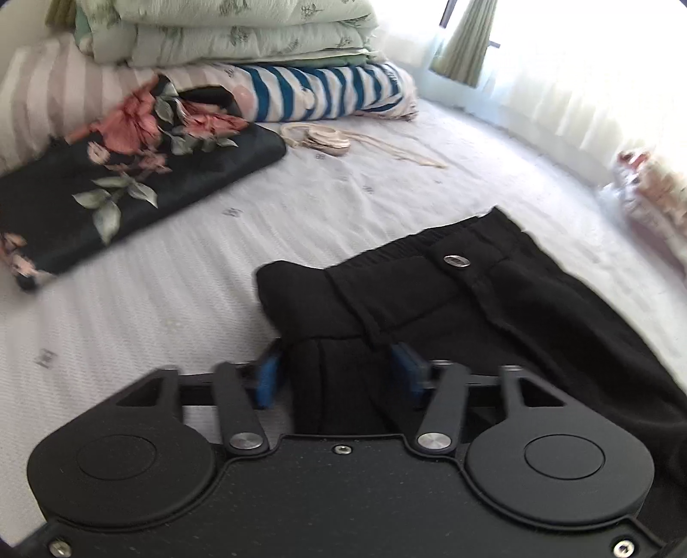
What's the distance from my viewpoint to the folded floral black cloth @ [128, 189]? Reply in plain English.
Maybe 19.6 centimetres.

